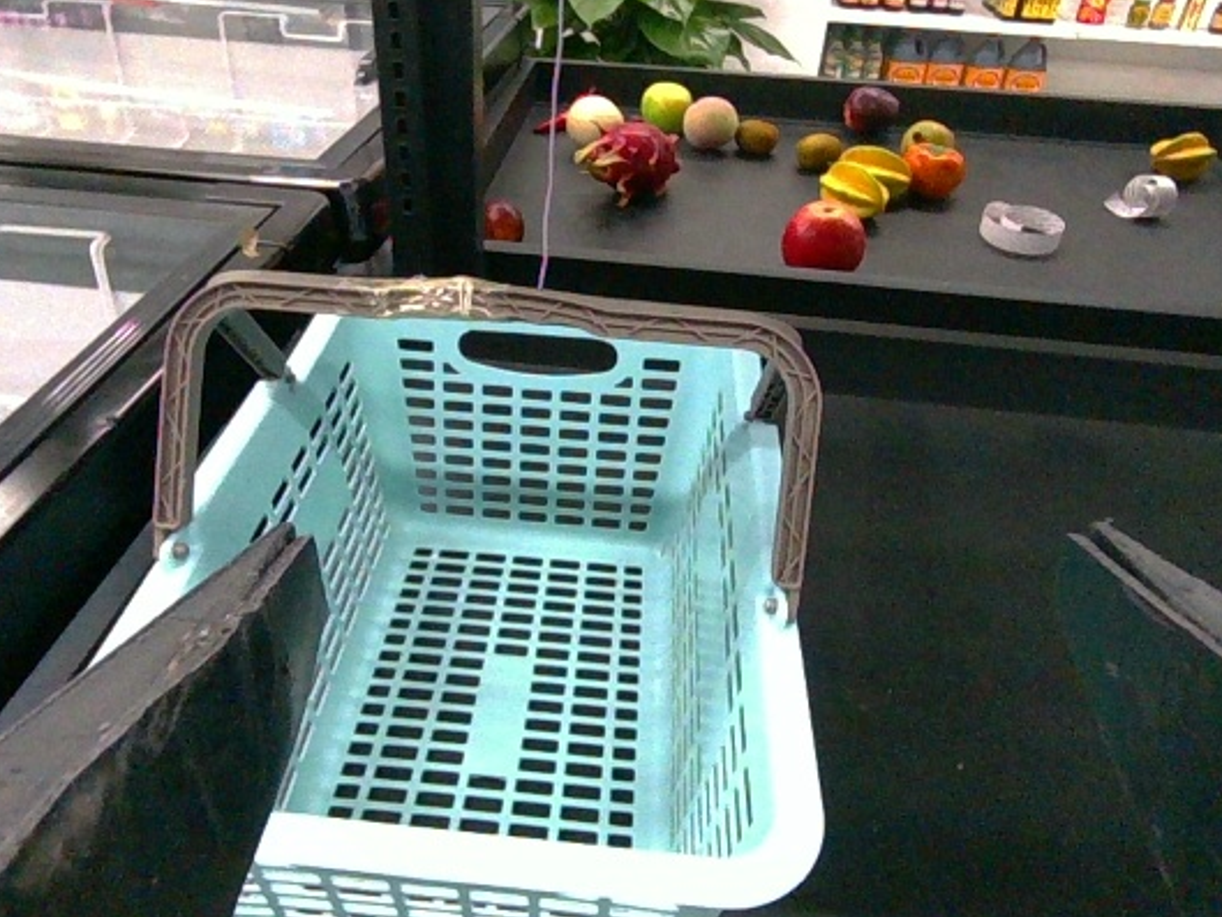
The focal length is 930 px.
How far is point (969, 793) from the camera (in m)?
0.547
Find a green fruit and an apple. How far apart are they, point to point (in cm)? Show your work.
Green fruit: at (818, 151), depth ≈ 139.6 cm
Apple: at (823, 236), depth ≈ 107.6 cm
Offset across the image ≈ 19.3 cm
Depth offset = 139.6 - 107.6 = 32.0 cm
Total distance = √(offset across the image² + depth offset²) = √(19.3² + 32.0²) = 37.4 cm
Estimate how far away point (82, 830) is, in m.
0.063
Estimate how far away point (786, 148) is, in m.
1.473
